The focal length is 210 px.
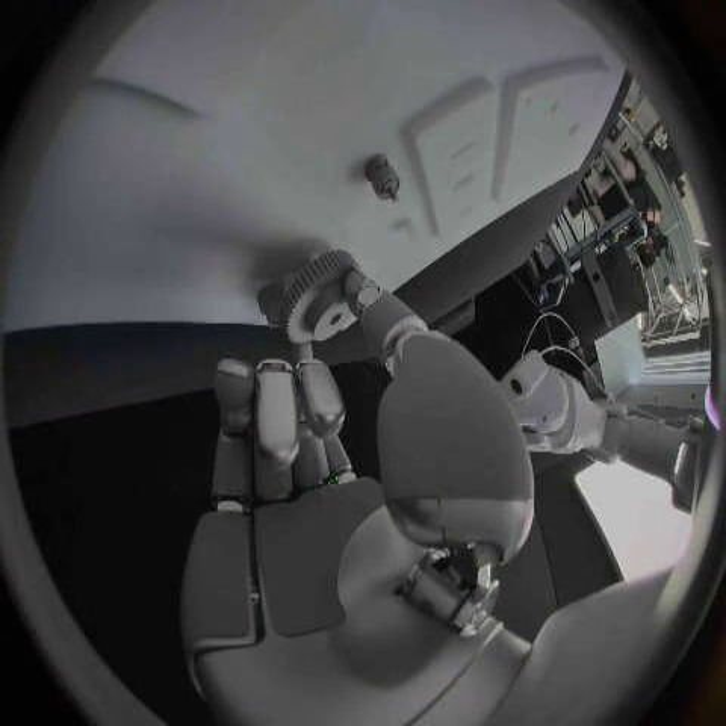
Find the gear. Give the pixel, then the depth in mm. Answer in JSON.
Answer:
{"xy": [310, 297], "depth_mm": 115}

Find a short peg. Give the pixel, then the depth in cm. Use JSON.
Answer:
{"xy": [383, 176], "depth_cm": 8.1}

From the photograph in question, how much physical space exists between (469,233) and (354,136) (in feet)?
0.601

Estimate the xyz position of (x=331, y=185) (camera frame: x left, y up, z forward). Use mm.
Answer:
(13, 71, 87)

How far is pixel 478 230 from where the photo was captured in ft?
0.662

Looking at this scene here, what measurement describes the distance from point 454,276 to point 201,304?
1.185 ft

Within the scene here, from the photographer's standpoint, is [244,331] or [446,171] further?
[244,331]

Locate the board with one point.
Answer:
(227,135)

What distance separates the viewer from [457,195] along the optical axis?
121 mm

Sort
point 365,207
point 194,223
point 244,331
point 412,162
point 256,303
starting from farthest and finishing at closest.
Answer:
point 244,331
point 256,303
point 365,207
point 412,162
point 194,223

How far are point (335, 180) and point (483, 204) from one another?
14.6 centimetres

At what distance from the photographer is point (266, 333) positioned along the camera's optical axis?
7.77 inches

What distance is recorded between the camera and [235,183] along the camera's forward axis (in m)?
0.062

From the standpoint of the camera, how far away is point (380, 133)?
0.070 metres

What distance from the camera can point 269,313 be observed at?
0.132 m

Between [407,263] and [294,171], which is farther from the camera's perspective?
[407,263]

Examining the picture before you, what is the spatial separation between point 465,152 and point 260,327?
0.195m

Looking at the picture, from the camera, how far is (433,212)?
13.2 centimetres

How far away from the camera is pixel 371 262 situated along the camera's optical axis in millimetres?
170

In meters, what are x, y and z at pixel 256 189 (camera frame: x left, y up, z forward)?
(0.044, 0.060, 0.070)
